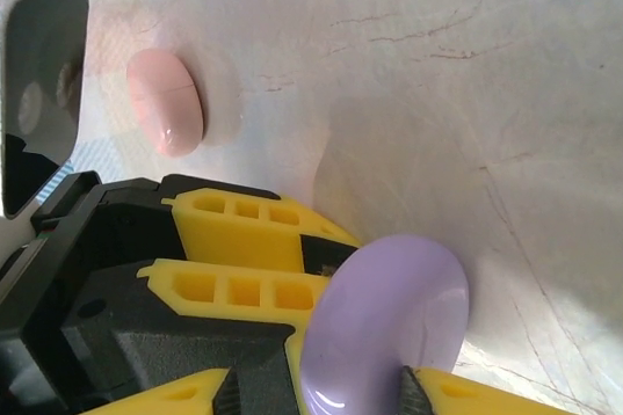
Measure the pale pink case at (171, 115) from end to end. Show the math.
Physical size ≈ 4.8 cm
Opposite edges: (146, 50), (186, 154)
Size in the image = √((186 - 146)² + (154 - 50)²) = 111 px
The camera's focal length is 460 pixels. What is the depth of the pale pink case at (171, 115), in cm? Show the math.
Depth = focal length × physical size / size in the image = 460 × 4.8 / 111 = 19.9 cm
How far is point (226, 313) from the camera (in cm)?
10.0
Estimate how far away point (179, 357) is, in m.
0.095
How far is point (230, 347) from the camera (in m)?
0.096
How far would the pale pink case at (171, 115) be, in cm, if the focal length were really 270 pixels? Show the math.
Depth = focal length × physical size / size in the image = 270 × 4.8 / 111 = 11.7 cm
